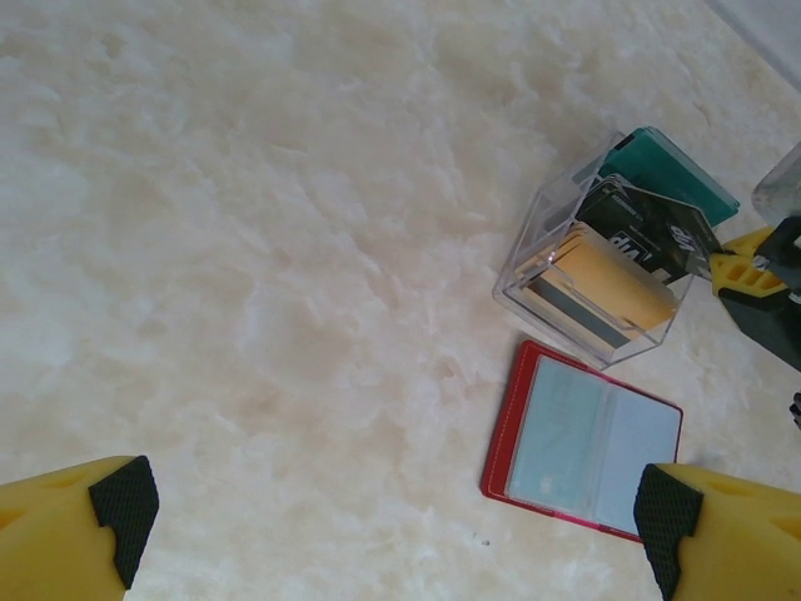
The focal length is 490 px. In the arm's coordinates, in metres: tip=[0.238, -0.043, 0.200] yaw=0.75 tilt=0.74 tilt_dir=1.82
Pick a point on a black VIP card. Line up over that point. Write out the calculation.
Black VIP card: pixel (663, 232)
Going straight down, the gripper lands at: (254, 424)
Gap right in the image ≈ 0.234 m
Gap up in the image ≈ 0.118 m
Image right, in the arm's axes = (cos(yaw), sin(yaw)) = (cos(0.75), sin(0.75)) = (0.732, 0.682)
Image up, in the arm's axes = (-sin(yaw), cos(yaw)) = (-0.682, 0.732)
Move = gap right × image right + gap up × image up = 0.234 × (0.732, 0.682) + 0.118 × (-0.682, 0.732) = (0.091, 0.246) m
New position = tip + move = (0.238, -0.043) + (0.091, 0.246) = (0.329, 0.203) m
Length of the move = √(0.091² + 0.246²) = 0.262 m
Lined up to begin with (within 0.02 m)? 0.262 ≥ 0.02, so no
